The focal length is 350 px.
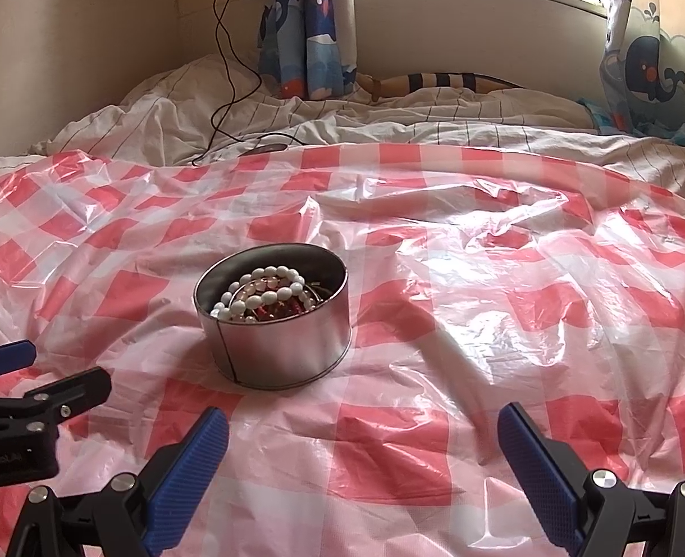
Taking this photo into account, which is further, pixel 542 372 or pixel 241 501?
pixel 542 372

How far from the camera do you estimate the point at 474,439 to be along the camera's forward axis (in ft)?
0.504

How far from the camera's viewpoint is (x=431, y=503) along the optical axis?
0.125m

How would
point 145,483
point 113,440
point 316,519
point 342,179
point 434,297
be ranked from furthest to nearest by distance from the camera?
point 342,179
point 434,297
point 113,440
point 316,519
point 145,483

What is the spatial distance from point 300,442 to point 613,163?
70.1cm

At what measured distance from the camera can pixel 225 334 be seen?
18.2 centimetres

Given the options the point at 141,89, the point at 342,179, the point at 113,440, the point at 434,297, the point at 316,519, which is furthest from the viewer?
the point at 141,89

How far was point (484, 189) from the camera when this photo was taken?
0.381 metres

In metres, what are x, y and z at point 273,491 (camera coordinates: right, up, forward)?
(-0.034, -0.097, 0.136)

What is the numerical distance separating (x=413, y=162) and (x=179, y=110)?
0.537 meters

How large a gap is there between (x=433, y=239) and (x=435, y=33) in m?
0.860

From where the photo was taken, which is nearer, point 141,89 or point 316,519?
point 316,519

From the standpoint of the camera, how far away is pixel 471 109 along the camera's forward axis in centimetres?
68.0

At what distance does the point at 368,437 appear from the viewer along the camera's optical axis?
154 mm

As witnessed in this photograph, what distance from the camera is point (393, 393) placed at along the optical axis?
0.180 metres

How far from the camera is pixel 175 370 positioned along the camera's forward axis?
0.200 metres

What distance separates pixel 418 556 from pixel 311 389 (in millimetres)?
109

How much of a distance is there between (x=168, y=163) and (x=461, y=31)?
86.1 cm

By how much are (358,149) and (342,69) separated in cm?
46.6

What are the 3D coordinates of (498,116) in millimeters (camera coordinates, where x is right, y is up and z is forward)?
(350, 385, 676)

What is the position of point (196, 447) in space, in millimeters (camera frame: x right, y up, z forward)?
(-42, -45, 82)

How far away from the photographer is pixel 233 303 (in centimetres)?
20.0

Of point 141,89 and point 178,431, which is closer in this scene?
point 178,431
